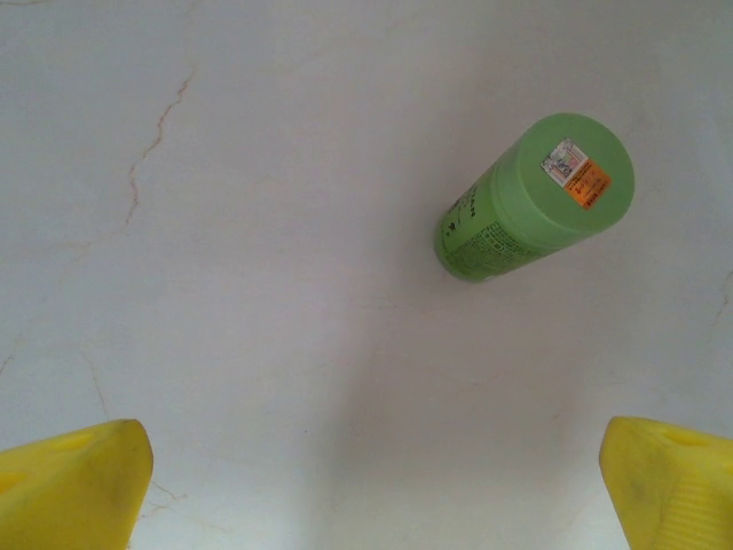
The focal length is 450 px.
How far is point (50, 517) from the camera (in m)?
0.068
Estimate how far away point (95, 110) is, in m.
0.253
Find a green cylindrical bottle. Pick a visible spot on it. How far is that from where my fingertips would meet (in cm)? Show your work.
Where the fingertips would meet: at (374, 442), depth ≈ 9.4 cm
Green cylindrical bottle: at (533, 197), depth ≈ 16.5 cm
Ahead = object depth − fingertip depth = 16.5 − 9.4 = 7.1 cm
Right of the fingertips ≈ 5.9 cm
Down from the fingertips ≈ -6.3 cm
Total distance = √(ahead² + right² + down²) = √(7.1² + 5.9² + (-6.3)²) = 11.2 cm
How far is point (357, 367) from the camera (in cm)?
24.7
